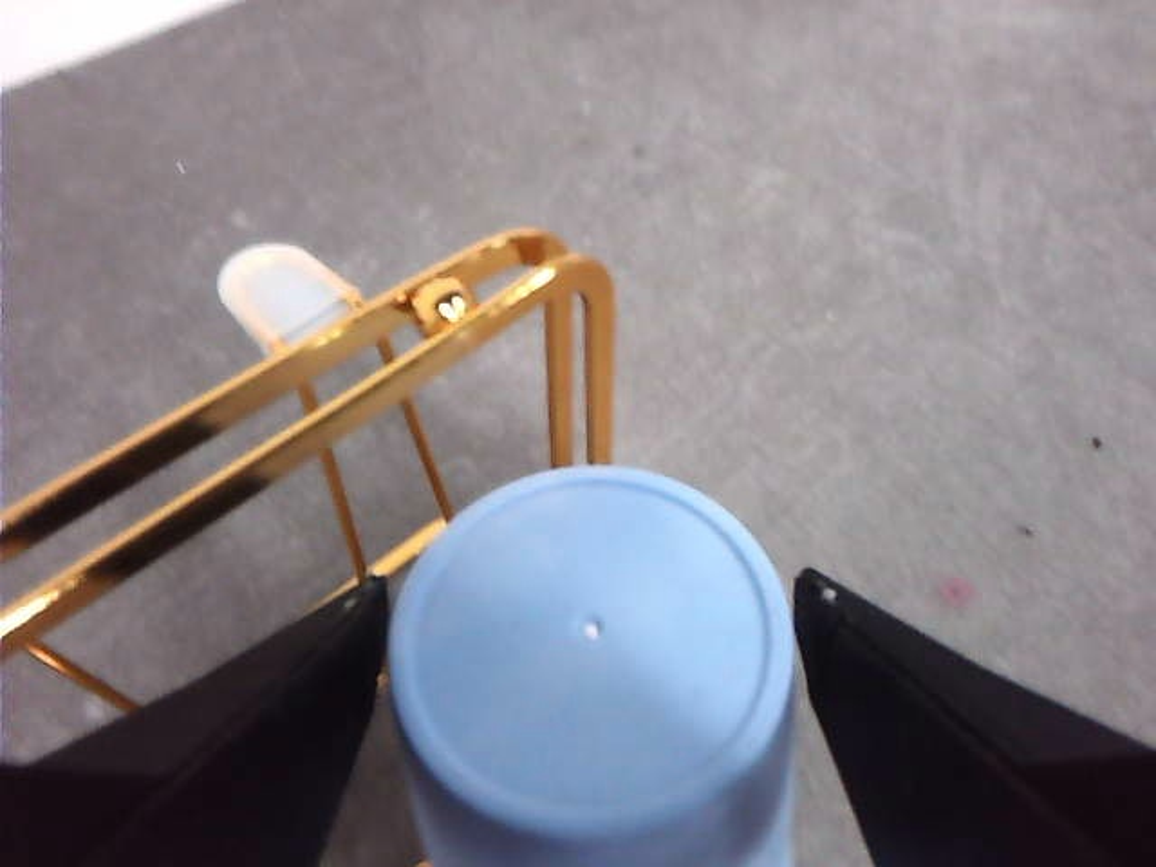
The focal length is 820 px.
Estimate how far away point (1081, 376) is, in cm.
32.1
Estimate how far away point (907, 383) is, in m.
0.321
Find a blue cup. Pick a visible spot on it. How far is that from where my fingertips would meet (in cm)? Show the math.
Where the fingertips would meet: pixel (591, 600), depth ≈ 13.3 cm
Blue cup: pixel (591, 640), depth ≈ 10.9 cm
Ahead = object depth - fingertip depth = 10.9 - 13.3 = -2.4 cm
Right of the fingertips ≈ 0.0 cm
Down from the fingertips ≈ 0.1 cm
Total distance = √(ahead² + right² + down²) = √((-2.4)² + 0.0² + 0.1²) = 2.4 cm
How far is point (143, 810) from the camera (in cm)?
7.1
